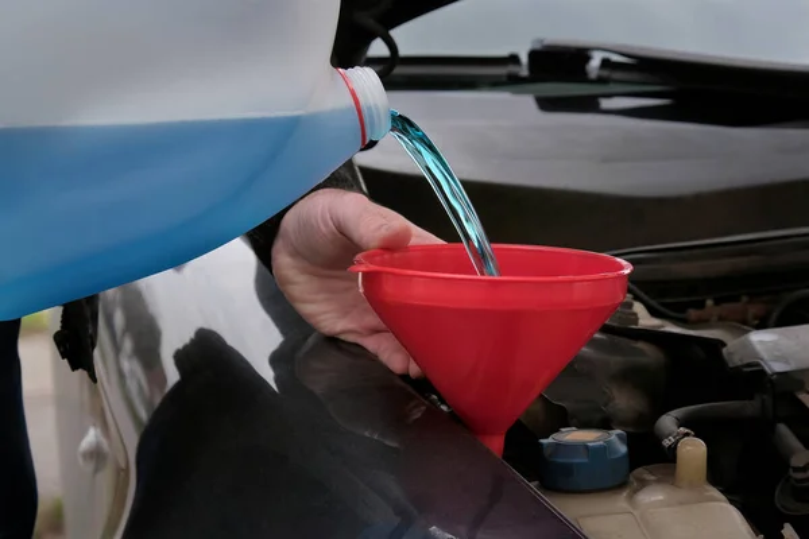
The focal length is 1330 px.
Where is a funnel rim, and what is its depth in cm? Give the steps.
Position in the image: (486, 278)
Opposite edges: (351, 267), (631, 267)
Apparent span = 631 - 351 = 280 px
Real span ~ 14.4 cm
Distance from the camera = focal length * real span / apparent span = 1330 * 14.4 / 280 = 68.4 cm
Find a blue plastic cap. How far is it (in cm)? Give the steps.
Position in the image: (584, 460)
Opposite edges: (540, 464), (628, 456)
Apparent span = sqrt((628 - 540)**2 + (464 - 456)**2) = 88 px
Real span ~ 4.8 cm
Distance from the camera = focal length * real span / apparent span = 1330 * 4.8 / 88 = 72.5 cm
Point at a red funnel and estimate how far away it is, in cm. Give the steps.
Position in the image: (491, 320)
Opposite edges: (378, 314), (604, 320)
Apparent span = sqrt((604 - 378)**2 + (320 - 314)**2) = 226 px
Real span ~ 11.3 cm
Distance from the camera = focal length * real span / apparent span = 1330 * 11.3 / 226 = 66.5 cm
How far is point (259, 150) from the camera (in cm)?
62.8
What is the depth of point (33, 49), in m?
0.569
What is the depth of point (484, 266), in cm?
72.9
